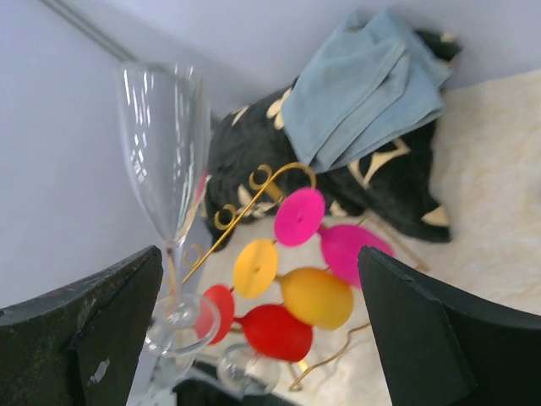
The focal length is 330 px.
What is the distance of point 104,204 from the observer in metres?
0.852

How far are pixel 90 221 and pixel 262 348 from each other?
1.957 feet

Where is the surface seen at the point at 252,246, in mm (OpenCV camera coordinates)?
(-23, 52, 421)

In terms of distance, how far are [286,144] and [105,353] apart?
0.640 m

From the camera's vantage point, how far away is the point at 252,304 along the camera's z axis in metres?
0.830

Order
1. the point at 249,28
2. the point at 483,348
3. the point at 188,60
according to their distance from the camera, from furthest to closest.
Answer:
1. the point at 188,60
2. the point at 249,28
3. the point at 483,348

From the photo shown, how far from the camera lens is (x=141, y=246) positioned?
0.917 m

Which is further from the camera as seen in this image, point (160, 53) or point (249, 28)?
point (160, 53)

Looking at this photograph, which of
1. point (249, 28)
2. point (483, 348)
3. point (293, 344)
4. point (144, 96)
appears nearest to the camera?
point (483, 348)

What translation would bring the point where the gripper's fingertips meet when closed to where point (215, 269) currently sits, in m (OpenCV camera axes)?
(-0.159, 0.167, 0.826)

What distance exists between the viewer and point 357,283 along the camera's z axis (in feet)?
1.457

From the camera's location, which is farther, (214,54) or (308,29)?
(214,54)

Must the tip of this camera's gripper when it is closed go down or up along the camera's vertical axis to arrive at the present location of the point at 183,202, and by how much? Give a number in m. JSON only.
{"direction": "up", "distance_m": 0.022}

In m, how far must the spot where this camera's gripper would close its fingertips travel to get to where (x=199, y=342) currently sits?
0.162

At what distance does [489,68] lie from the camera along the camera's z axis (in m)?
0.659

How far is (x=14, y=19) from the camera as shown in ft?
2.392

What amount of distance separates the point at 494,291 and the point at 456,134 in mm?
318

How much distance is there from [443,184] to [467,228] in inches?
4.02

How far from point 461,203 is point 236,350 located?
47.3cm

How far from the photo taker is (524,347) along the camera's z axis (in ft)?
0.181

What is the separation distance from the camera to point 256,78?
2.892 feet

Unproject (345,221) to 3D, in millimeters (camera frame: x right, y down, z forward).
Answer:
(169, 35, 751)

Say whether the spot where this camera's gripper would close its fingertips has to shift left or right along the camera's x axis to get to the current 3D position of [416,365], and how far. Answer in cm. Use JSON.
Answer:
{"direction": "right", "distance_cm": 4.6}

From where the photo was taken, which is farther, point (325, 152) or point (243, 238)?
point (243, 238)

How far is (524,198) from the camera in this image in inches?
21.40

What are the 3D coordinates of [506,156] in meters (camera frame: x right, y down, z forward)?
(0.425, -0.089, 0.589)

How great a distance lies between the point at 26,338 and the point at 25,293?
843mm
